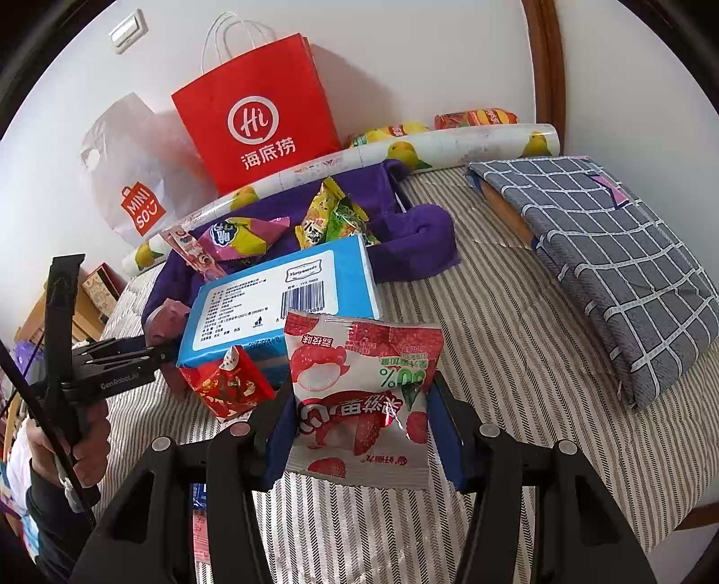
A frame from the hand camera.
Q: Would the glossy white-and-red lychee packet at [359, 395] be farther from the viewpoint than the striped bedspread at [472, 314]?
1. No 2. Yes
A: 1
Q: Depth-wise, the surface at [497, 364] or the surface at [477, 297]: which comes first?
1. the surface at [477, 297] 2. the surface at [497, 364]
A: 2
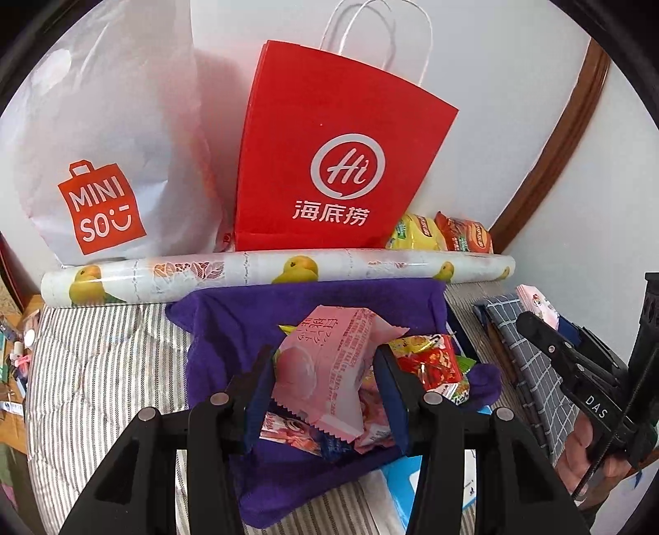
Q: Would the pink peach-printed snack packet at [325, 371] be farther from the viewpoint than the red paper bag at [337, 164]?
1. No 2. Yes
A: 1
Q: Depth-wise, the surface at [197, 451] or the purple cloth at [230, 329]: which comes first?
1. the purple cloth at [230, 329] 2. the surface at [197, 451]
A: 2
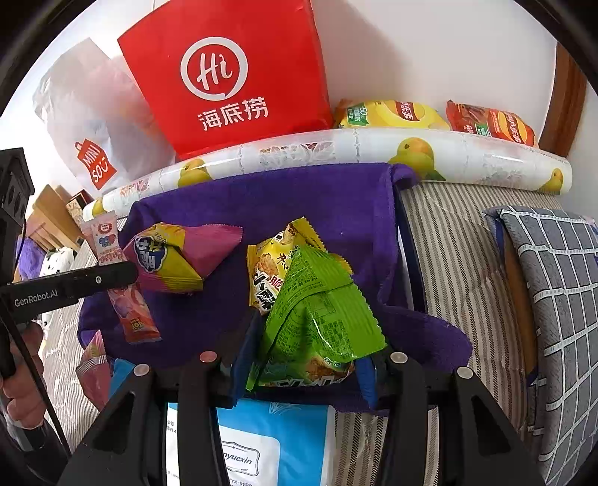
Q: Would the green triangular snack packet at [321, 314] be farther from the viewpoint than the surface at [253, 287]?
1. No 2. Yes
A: 1
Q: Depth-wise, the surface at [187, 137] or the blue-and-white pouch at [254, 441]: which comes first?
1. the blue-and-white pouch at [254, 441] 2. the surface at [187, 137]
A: 1
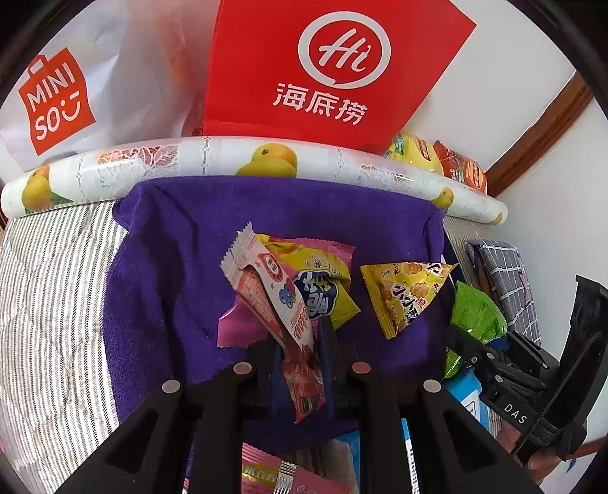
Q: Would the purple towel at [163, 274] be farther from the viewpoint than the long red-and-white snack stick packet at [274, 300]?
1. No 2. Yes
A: 2
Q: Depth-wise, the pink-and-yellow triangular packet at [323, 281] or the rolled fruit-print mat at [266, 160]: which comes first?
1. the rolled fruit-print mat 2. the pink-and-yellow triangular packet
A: 2
